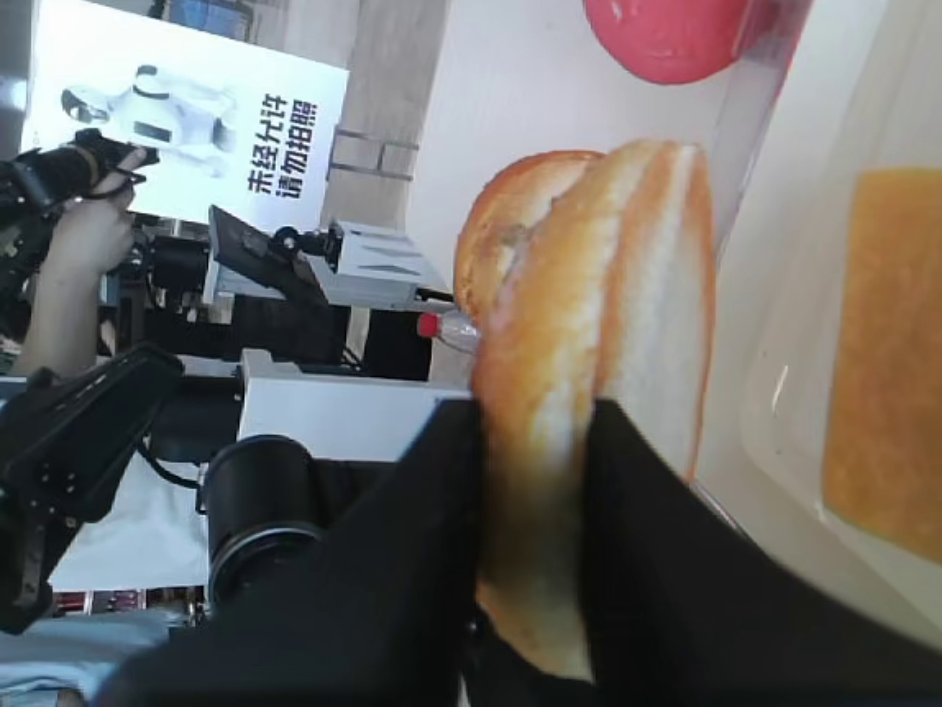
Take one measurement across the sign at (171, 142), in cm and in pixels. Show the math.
True size ≈ 62.6 cm
Edges: (153, 213), (199, 34)
Size in pixels = √((199 − 153)² + (213 − 34)²) = 185 px
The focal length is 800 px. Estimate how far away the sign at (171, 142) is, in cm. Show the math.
Depth = focal length × true size ÷ size in pixels = 800 × 62.6 ÷ 185 = 270.7 cm
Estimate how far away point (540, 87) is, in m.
0.515
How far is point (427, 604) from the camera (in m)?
0.067
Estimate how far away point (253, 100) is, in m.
2.707
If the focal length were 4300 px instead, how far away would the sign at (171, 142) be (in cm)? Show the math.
Depth = focal length × true size ÷ size in pixels = 4300 × 62.6 ÷ 185 = 1455.0 cm
